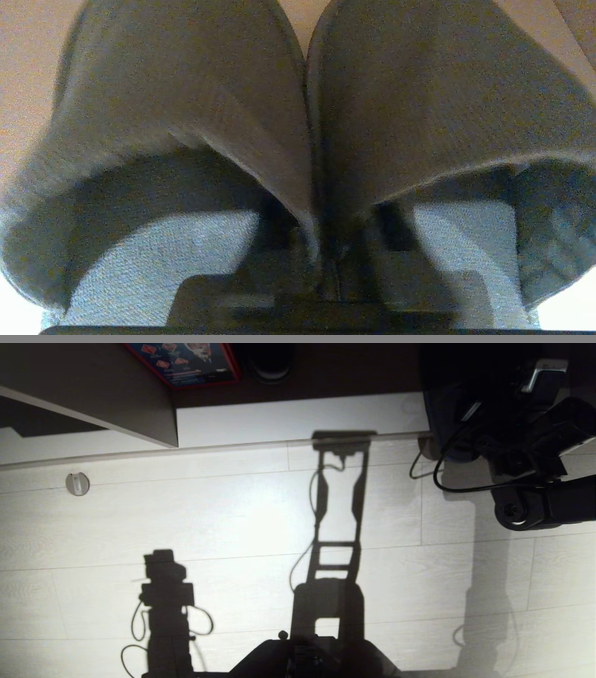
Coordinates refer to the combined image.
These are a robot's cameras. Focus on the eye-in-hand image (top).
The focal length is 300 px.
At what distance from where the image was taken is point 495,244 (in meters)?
0.14

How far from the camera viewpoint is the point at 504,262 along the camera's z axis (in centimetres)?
14.0

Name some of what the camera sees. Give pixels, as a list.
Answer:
- slippers (307, 116)

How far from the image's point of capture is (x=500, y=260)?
0.14 meters
